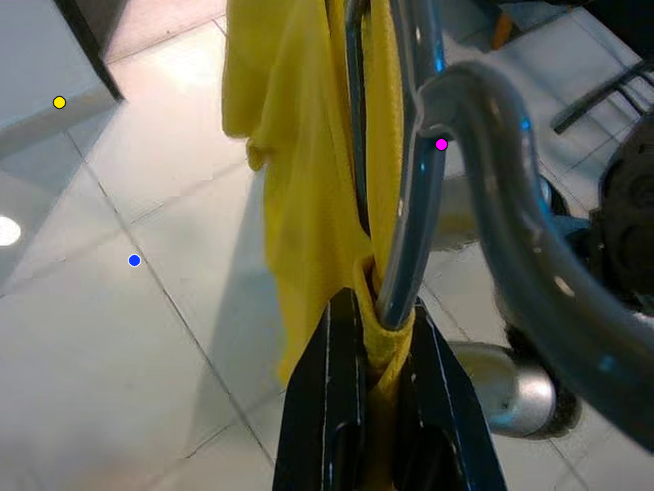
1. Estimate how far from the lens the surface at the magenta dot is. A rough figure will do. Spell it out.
Six centimetres.
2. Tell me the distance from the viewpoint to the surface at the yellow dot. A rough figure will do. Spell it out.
Ninety-four centimetres.
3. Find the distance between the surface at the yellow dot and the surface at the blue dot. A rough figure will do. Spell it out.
Forty-two centimetres.
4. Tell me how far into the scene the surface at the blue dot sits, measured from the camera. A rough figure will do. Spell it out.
Eighty-eight centimetres.
